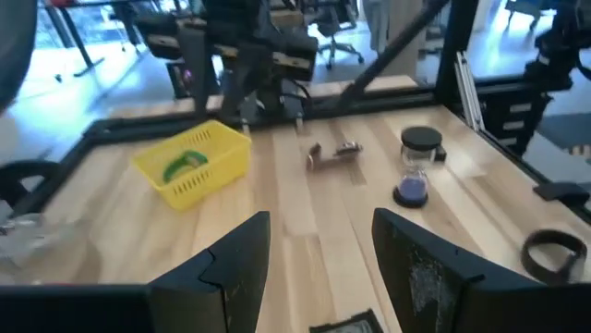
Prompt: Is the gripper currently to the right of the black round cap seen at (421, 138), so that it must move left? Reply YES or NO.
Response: NO.

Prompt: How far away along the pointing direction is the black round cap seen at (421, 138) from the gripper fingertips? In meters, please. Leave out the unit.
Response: 0.244

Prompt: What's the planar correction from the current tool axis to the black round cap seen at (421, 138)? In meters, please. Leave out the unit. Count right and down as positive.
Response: [0.134, 0.030]

